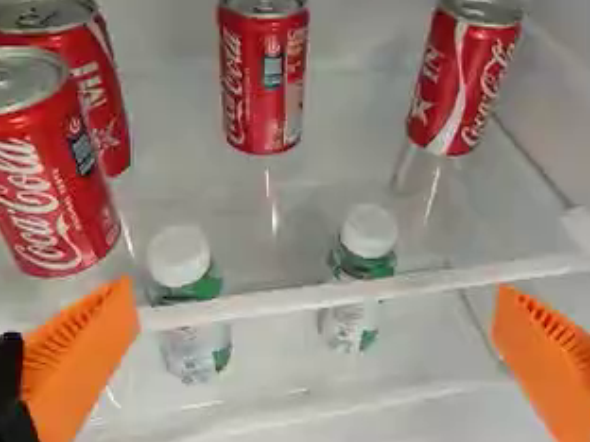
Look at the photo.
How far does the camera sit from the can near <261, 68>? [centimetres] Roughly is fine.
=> About 27 cm.
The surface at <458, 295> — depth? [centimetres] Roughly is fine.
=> Looks like 45 cm.
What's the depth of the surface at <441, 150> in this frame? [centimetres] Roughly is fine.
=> It's 33 cm away.
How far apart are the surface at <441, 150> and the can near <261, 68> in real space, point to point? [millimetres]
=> Roughly 146 mm.
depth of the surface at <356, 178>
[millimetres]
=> I'd say 541 mm.
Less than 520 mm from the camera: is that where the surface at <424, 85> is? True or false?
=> true
